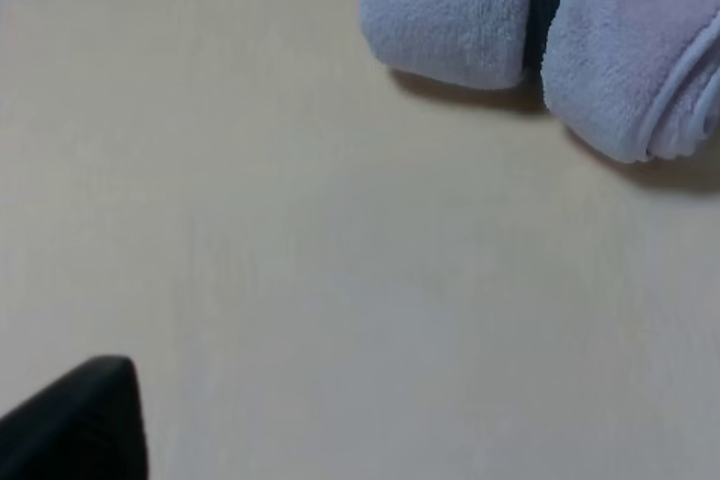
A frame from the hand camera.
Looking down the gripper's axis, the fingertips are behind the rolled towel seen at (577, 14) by 0.274 metres.
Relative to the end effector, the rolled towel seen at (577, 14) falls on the right.
